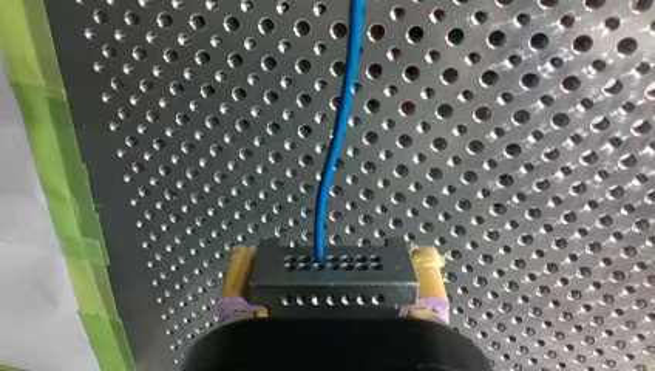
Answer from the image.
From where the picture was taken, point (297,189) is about 30.8 cm away.
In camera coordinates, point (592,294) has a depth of 30.6 cm.
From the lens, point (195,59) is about 27.3 cm away.
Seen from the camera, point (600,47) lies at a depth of 22.7 cm.
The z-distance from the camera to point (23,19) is 28.1 cm.
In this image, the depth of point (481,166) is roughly 27.2 cm.
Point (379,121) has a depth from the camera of 27.0 cm.
